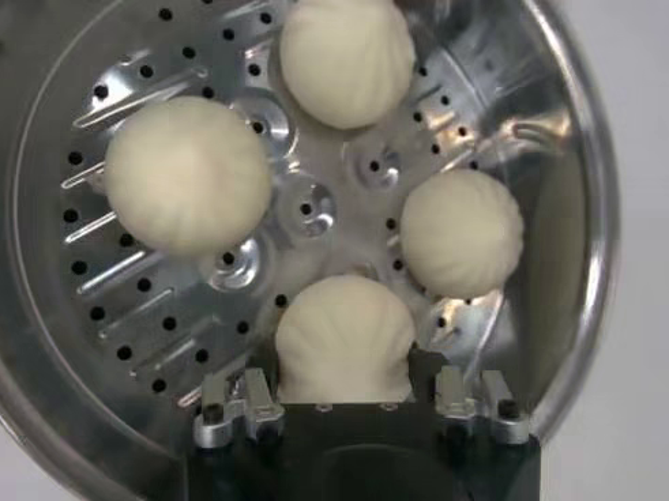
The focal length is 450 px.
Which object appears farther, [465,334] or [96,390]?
[465,334]

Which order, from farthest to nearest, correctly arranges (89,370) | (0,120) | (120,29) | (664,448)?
(664,448) > (120,29) > (89,370) > (0,120)

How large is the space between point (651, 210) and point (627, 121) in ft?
0.25

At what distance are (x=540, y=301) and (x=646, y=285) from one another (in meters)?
0.18

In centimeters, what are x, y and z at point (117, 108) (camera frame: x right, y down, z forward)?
(-10.8, -7.1, 22.2)

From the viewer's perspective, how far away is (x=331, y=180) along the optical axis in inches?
10.07

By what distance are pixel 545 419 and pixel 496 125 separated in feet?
0.57

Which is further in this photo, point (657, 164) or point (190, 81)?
point (657, 164)

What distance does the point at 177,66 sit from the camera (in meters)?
0.23

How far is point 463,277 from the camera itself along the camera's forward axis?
23.5 centimetres

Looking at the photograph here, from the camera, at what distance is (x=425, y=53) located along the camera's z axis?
28.3 cm

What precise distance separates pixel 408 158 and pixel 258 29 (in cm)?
11.2

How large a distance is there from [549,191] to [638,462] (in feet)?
0.81

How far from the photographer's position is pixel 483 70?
277 millimetres

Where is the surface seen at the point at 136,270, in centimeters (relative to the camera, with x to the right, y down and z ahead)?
(-9.7, 1.0, 21.8)

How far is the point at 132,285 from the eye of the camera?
0.22m

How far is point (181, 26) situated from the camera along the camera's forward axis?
0.777 feet

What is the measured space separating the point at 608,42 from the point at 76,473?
1.495 feet

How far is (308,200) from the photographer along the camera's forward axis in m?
0.25

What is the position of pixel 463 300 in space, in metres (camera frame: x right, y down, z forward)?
(0.078, 0.030, 0.274)

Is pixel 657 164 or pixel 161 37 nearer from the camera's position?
pixel 161 37

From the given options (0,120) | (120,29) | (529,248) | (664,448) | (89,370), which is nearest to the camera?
(0,120)

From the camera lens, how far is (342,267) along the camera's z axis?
0.25m
